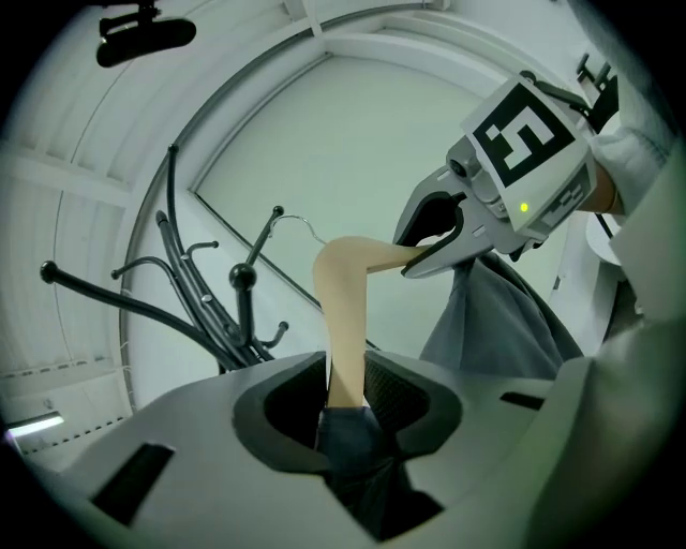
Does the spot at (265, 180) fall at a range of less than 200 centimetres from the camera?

yes

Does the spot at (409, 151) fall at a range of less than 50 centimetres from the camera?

no

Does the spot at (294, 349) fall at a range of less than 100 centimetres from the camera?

yes

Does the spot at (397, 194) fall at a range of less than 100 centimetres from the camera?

yes

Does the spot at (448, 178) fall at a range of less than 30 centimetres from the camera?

yes

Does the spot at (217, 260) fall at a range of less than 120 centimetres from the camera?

yes

